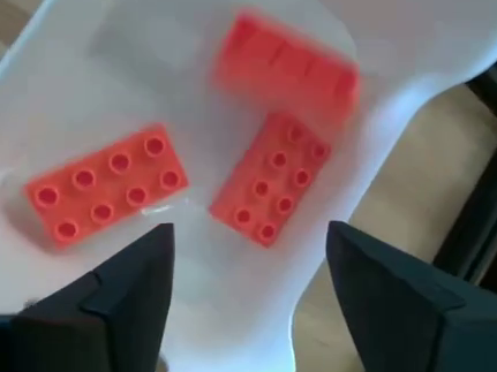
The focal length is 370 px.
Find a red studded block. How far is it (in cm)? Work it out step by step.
Position in the image: (290, 75)
Edge pixels: (222, 43), (355, 102)
Size in the image = √((355 - 222)² + (102 - 43)²) = 145 px
Real size ≈ 8.2 cm
Distance from the camera = focal length × real size / size in the image = 370 × 8.2 / 145 = 20.9 cm
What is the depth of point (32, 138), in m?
0.17
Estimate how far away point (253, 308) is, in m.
0.23
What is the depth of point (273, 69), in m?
0.20
